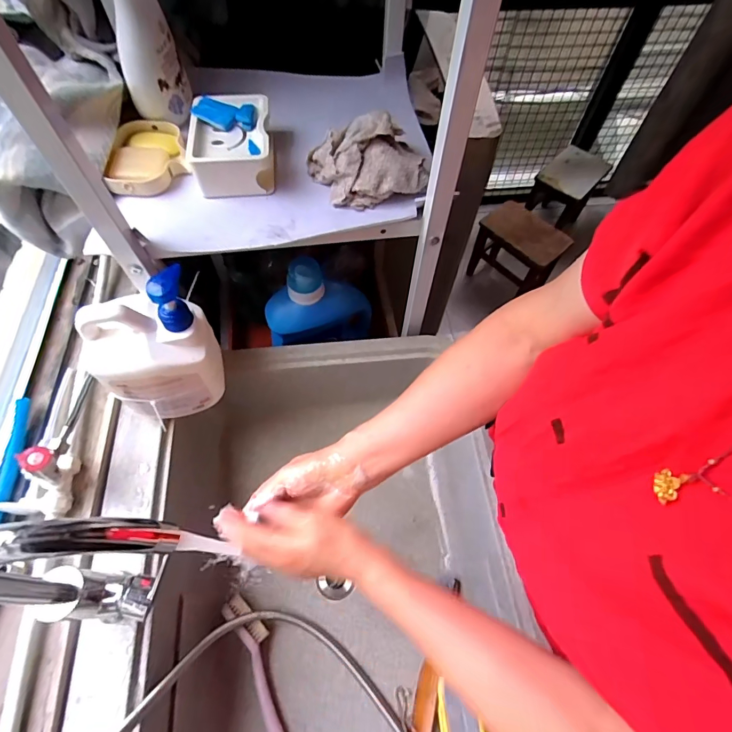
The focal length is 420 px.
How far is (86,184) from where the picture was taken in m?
0.407

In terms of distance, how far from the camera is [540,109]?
5.619 ft

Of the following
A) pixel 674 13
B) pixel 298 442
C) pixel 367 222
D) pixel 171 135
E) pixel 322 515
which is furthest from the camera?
pixel 674 13

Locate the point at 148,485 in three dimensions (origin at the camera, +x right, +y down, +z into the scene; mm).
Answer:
(-303, 167, 582)

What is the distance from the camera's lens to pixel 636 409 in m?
0.235

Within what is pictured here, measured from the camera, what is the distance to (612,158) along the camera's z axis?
1.912 meters

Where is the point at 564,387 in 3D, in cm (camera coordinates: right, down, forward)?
(13.7, 1.5, 28.8)

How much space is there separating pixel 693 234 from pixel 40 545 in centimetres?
40.7

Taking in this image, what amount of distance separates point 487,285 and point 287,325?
53.14 inches

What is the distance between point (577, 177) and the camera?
5.575 ft

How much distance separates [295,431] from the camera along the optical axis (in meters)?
0.828

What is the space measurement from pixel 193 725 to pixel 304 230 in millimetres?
703

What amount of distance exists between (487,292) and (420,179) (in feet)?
4.627

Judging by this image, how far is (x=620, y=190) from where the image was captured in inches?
77.92

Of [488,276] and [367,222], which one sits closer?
[367,222]

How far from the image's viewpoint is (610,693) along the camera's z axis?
0.824 ft

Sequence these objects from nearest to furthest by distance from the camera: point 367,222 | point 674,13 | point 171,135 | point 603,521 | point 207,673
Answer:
point 603,521 → point 367,222 → point 171,135 → point 207,673 → point 674,13

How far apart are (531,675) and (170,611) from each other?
481mm

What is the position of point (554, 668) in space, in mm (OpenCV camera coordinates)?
(148, 238, 330)

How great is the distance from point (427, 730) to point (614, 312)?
2.138ft

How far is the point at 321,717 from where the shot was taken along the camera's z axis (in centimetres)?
62.0

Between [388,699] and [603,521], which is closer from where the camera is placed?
[603,521]
